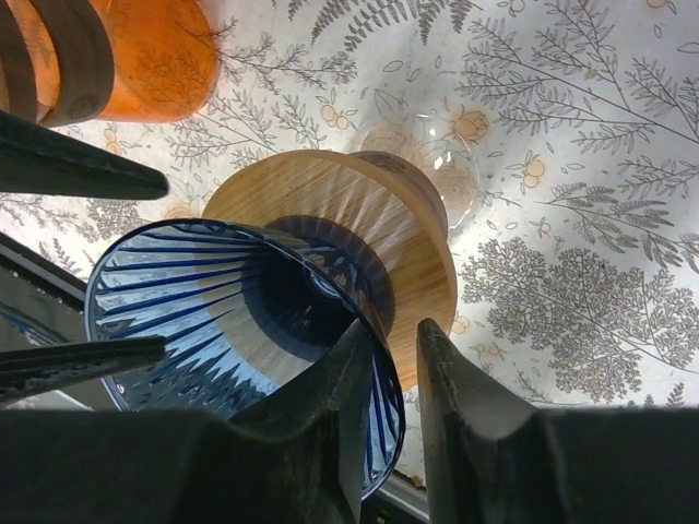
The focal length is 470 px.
Comparing pixel [447, 47] with pixel [164, 377], the nearer to the camera is pixel [164, 377].
Pixel [209, 365] sits 6.4 inches from the camera.
The estimated depth of pixel [461, 95] from the camera is 10.4 inches.
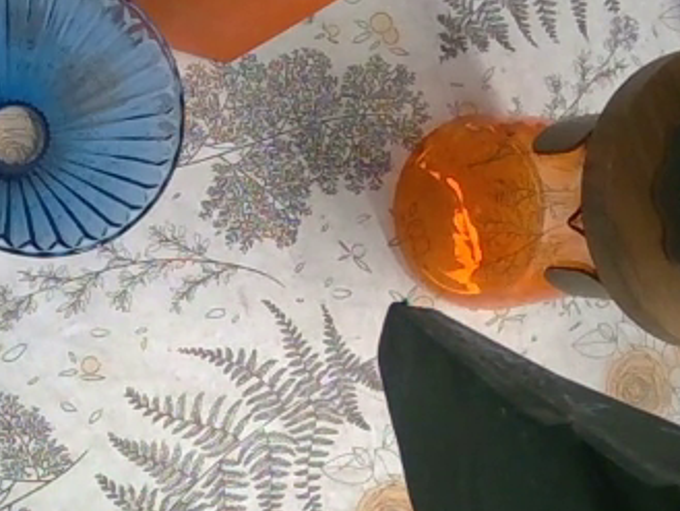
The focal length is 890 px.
Comparing pixel [561, 11] with pixel [418, 425], the nearer to the camera is pixel [418, 425].
Pixel [315, 191] sits 16.0 inches from the camera.
The estimated depth of pixel [306, 176] from the camera is 15.9 inches.
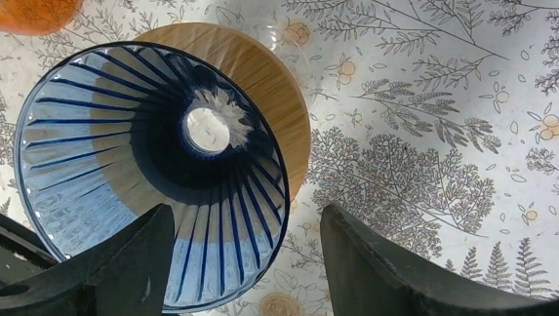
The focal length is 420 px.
Comparing pixel [58, 248] with pixel [506, 59], the nearer to the camera is pixel [58, 248].
Pixel [292, 104] sits 6.8 inches from the camera.
The estimated depth of pixel [343, 35] from the camera is 11.8 inches.
